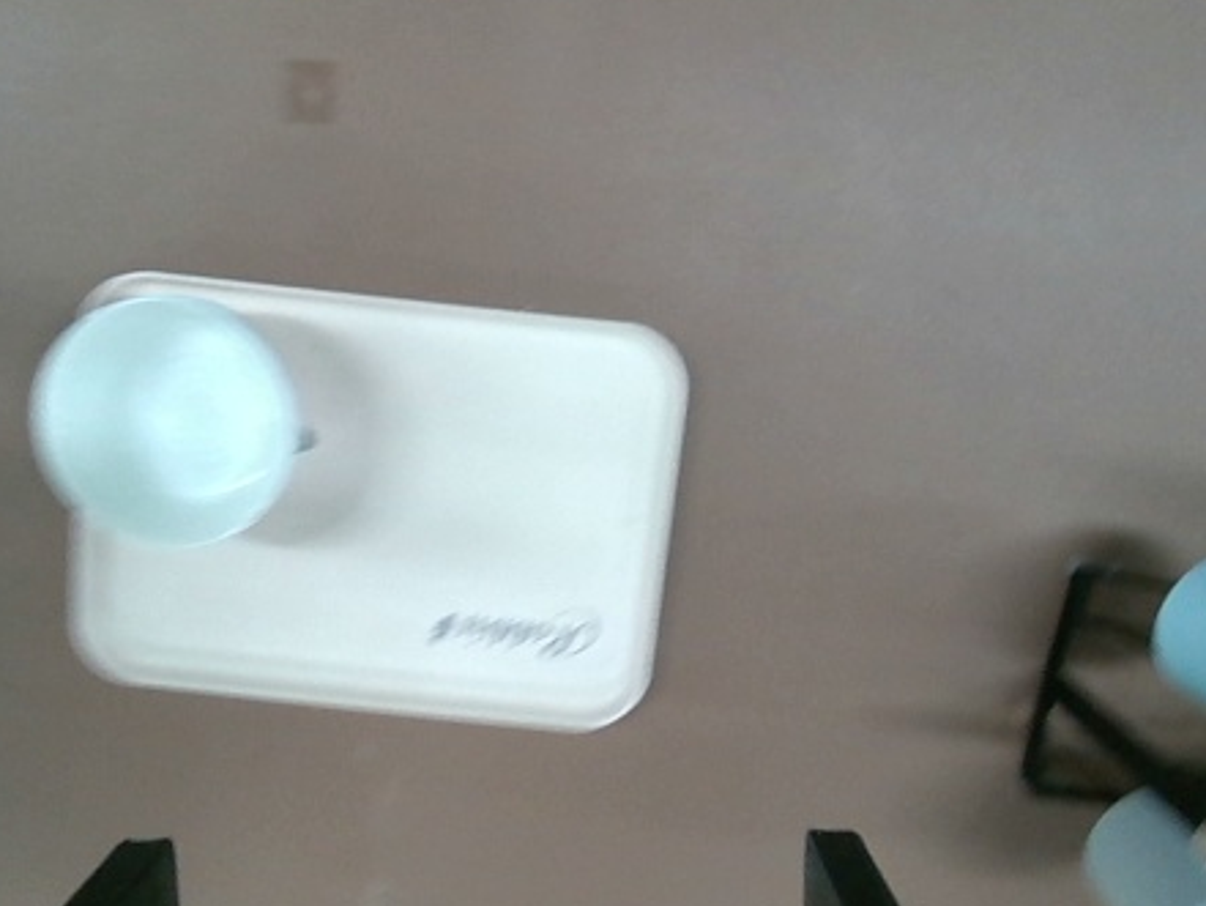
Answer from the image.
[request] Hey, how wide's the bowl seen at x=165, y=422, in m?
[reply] 0.125 m
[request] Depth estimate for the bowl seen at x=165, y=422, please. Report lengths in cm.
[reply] 53.2 cm
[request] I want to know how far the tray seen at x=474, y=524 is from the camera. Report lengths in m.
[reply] 0.559 m
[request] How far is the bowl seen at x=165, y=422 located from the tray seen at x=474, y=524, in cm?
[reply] 16.4 cm
